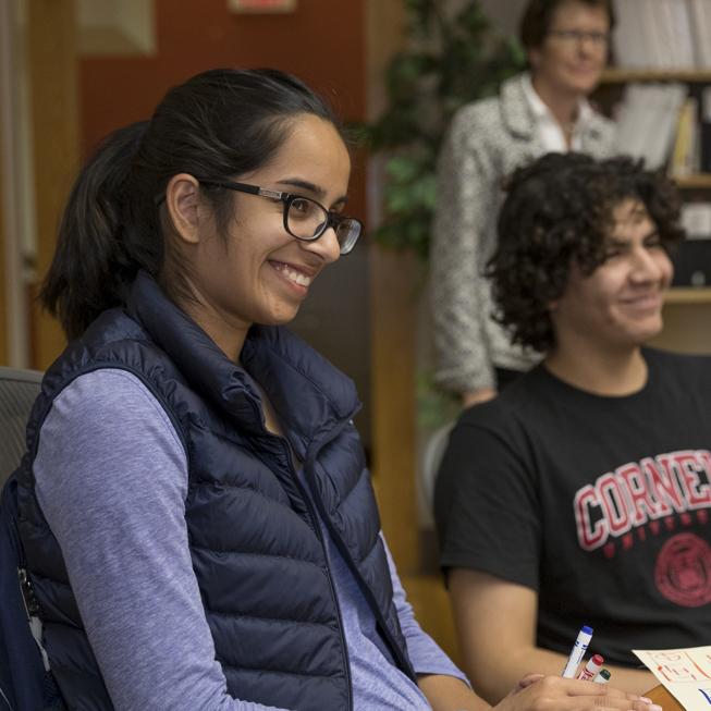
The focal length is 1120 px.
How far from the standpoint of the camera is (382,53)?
4113 millimetres

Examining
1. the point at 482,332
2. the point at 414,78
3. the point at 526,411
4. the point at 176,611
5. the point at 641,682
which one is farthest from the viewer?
the point at 414,78

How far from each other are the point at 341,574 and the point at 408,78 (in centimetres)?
282

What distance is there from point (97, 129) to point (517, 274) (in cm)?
575

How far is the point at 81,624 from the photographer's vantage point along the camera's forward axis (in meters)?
1.10

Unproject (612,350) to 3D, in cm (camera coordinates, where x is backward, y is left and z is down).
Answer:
(-179, -41, -1)

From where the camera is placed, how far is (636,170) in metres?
1.88

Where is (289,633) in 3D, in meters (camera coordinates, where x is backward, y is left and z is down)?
(-1.13, 0.07, 0.28)

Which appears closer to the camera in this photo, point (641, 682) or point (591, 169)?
point (641, 682)

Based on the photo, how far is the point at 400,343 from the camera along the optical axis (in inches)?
165

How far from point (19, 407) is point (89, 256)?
0.85 feet

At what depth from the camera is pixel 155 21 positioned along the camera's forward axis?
23.0 ft

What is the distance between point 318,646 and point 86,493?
0.30 metres

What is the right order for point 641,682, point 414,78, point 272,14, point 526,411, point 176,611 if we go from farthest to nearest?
point 272,14 > point 414,78 > point 526,411 > point 641,682 > point 176,611

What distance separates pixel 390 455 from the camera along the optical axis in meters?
4.23

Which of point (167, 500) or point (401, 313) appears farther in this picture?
point (401, 313)

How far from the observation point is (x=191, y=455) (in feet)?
3.63

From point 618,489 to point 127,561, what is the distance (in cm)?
86

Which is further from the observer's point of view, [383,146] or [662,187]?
[383,146]

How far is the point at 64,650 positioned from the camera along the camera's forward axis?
112 centimetres

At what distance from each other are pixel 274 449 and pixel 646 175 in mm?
968

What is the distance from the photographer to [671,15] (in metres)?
3.69

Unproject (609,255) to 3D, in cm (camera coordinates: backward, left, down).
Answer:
(-180, -41, -16)
